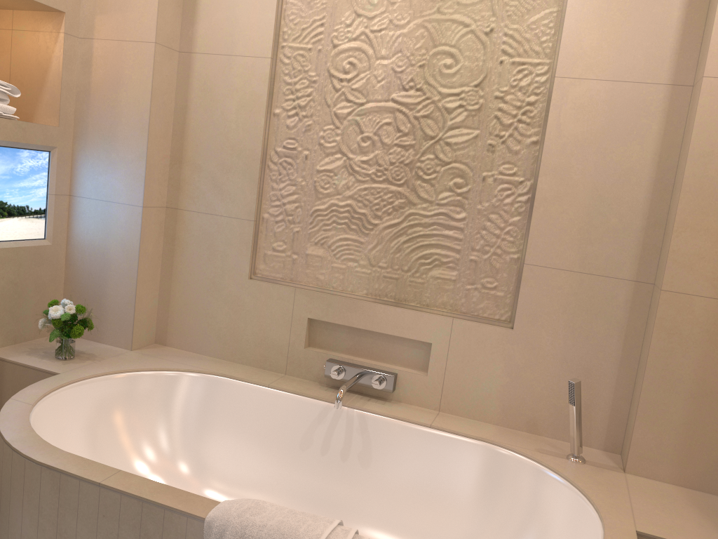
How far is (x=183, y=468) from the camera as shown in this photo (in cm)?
236

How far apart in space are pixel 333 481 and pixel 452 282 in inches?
33.0

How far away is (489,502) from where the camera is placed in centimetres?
206

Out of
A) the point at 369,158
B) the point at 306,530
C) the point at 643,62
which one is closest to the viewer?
the point at 306,530

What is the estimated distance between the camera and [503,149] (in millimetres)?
2197

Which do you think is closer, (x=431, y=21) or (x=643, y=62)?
(x=643, y=62)

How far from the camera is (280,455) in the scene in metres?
2.30

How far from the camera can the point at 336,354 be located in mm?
2476

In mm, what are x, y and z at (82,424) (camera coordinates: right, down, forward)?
(-978, 549, 2199)

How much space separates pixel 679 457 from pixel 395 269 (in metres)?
1.13

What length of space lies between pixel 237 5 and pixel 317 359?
1432 millimetres

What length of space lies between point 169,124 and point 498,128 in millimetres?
1336

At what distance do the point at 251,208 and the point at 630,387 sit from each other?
61.3 inches

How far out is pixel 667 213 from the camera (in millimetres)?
2024

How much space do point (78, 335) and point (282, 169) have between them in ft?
3.29

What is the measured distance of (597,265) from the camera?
82.9 inches

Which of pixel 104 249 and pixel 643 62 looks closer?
pixel 643 62

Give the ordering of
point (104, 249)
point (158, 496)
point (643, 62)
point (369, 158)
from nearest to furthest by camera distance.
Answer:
point (158, 496) < point (643, 62) < point (369, 158) < point (104, 249)

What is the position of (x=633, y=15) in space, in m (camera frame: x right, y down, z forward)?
(0.88, -0.82, 2.00)

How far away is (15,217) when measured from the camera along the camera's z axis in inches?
94.6

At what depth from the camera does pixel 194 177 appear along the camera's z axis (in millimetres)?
2585

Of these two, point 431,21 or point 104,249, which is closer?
point 431,21

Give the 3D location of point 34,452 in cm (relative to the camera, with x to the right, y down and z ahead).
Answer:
(-86, 48, 164)
